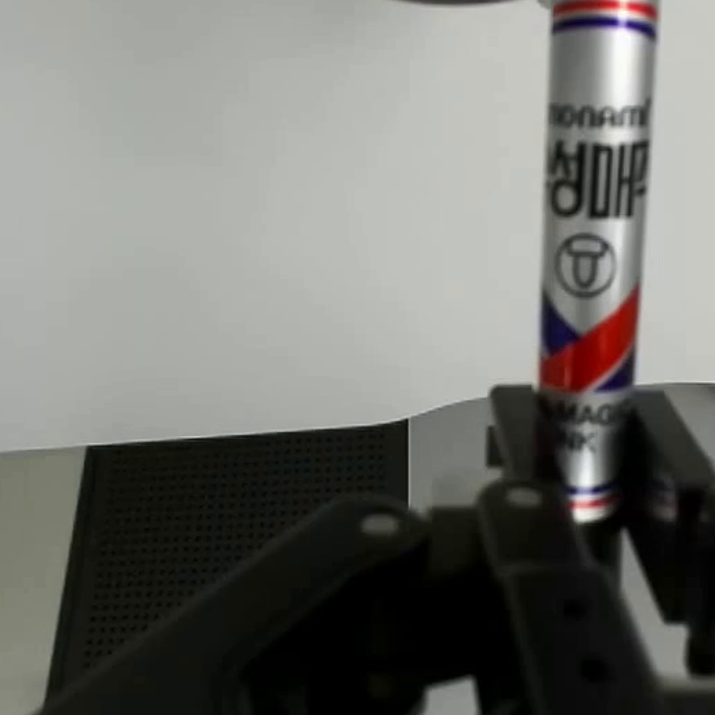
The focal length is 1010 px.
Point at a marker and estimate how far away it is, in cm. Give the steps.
Position in the image: (592, 352)
Edges: (545, 176), (648, 181)
Size in pixels = √((648 − 545)² + (181 − 176)²) = 103 px
Physical size ≈ 1.5 cm
Depth = focal length × physical size / size in pixels = 1010 × 1.5 / 103 = 14.7 cm
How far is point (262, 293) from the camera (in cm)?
50.9
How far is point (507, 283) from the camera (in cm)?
49.9
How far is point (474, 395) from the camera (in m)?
0.608
